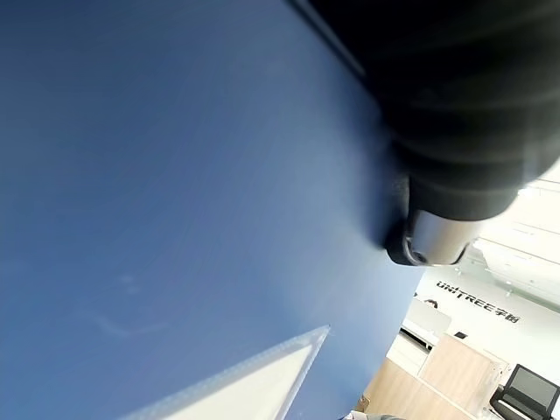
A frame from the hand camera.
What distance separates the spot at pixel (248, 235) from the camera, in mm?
65 millimeters
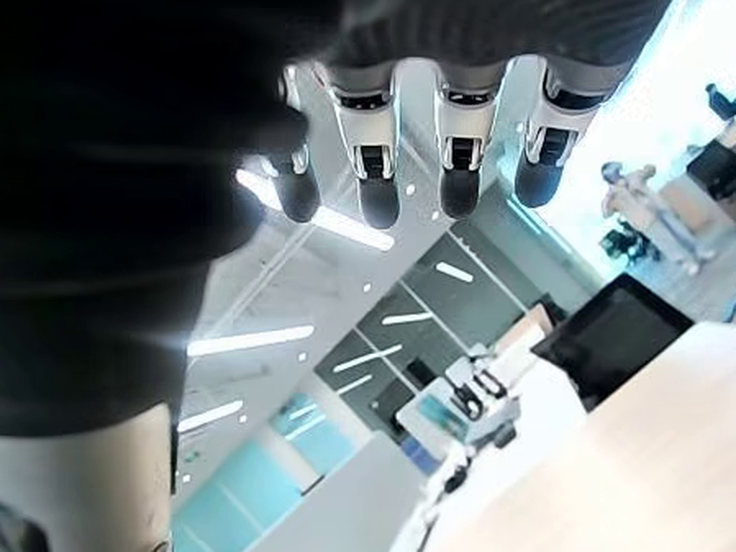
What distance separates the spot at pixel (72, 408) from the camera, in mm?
53 millimeters
